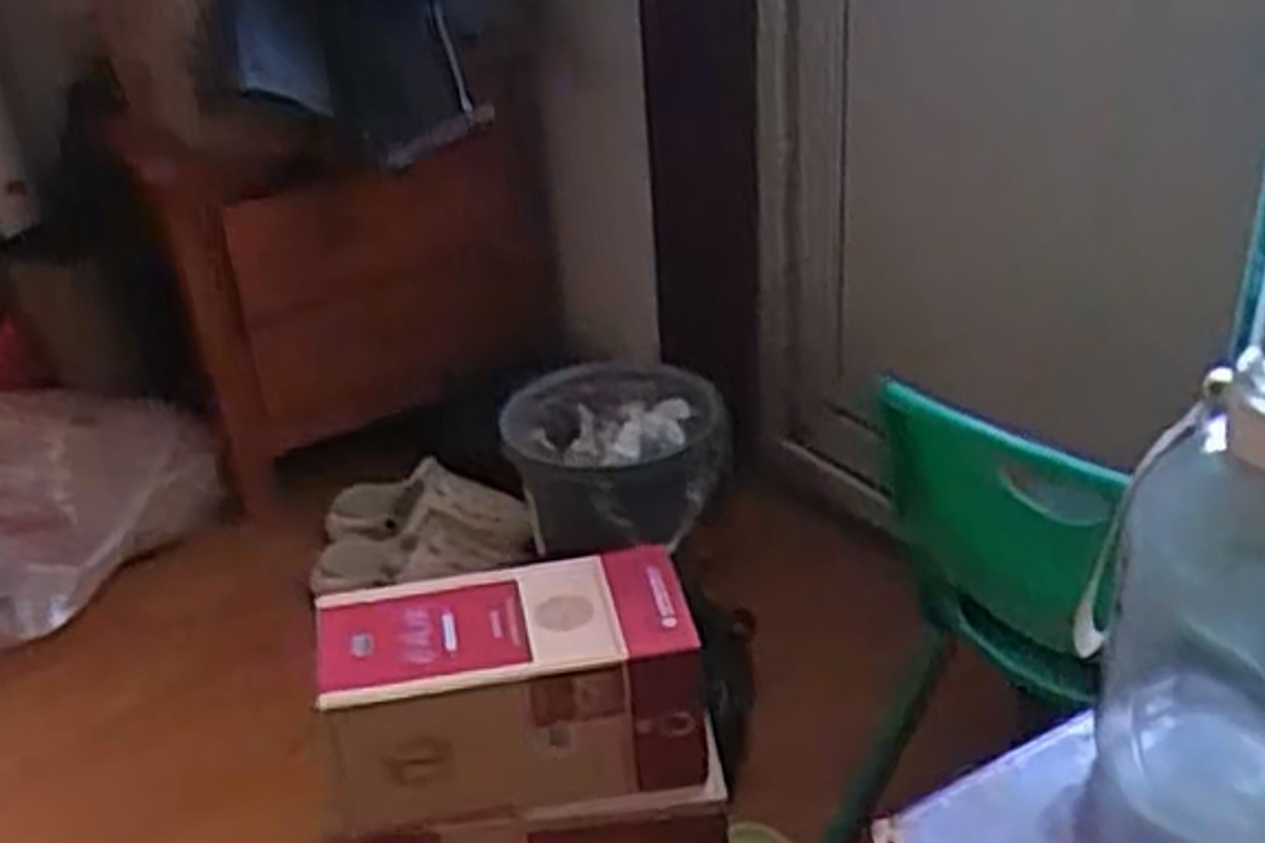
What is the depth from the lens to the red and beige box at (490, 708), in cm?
110.1
